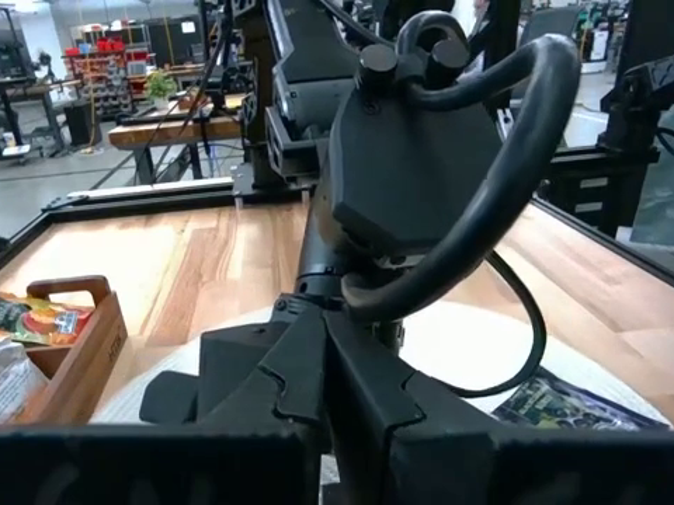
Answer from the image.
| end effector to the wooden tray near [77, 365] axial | 18.4 cm |
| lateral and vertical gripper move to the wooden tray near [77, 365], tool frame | left by 16.3 cm / down by 13.0 cm |
